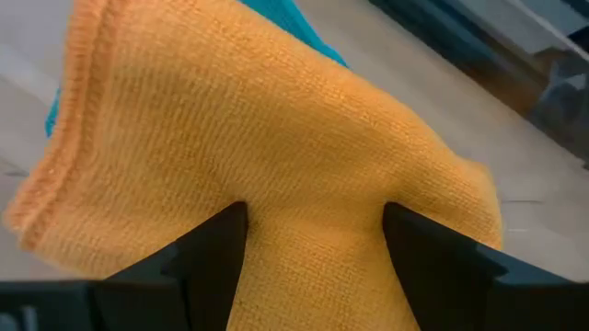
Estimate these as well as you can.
Tell me the distance from the viewpoint to point (x=501, y=269).
A: 6.2 cm
B: 1.4 cm
C: 3.8 cm
D: 2.3 cm
=> A
What's the camera depth reading for point (x=379, y=258)?
A: 7.2 cm
B: 11.2 cm
C: 17.5 cm
=> B
Point (x=378, y=47) from point (x=379, y=258), distance?
A: 18.3 cm
B: 12.9 cm
=> B
If I drew a straight line from point (x=289, y=131) to point (x=501, y=269), how long would it be?
A: 14.3 cm
B: 6.6 cm
=> B
From where this photo was taken, how far away is point (x=94, y=165)?
A: 5.3 cm
B: 9.8 cm
=> B
How distant is point (x=94, y=165) from point (x=251, y=231)?
A: 5.7 cm
B: 3.6 cm
C: 1.5 cm
D: 2.3 cm
=> A
Camera-to-point (x=289, y=131) range?
A: 5.0 cm
B: 2.6 cm
C: 19.1 cm
D: 9.8 cm
=> D
